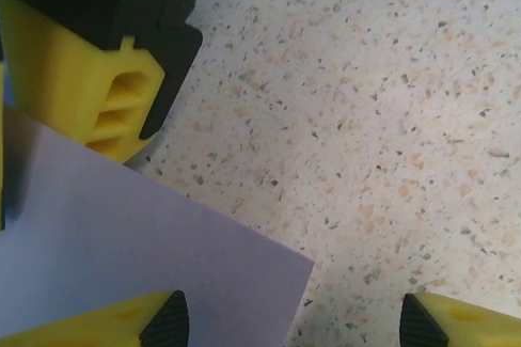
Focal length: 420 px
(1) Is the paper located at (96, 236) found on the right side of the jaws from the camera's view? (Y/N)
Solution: N
